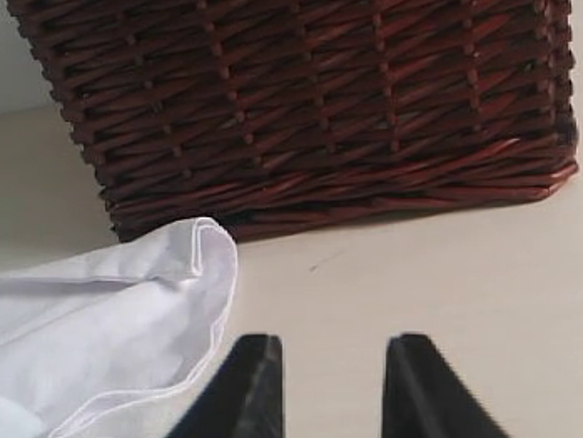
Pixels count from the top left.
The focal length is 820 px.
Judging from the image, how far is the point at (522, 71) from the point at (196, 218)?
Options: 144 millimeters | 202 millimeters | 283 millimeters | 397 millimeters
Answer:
202 millimeters
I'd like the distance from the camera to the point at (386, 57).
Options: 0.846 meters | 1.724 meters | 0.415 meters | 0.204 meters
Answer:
0.415 meters
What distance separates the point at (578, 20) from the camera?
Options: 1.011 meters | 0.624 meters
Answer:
0.624 meters
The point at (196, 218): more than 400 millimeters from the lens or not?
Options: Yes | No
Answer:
Yes
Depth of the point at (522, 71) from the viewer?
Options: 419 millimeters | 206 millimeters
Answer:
419 millimeters
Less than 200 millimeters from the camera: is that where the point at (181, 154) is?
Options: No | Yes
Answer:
No
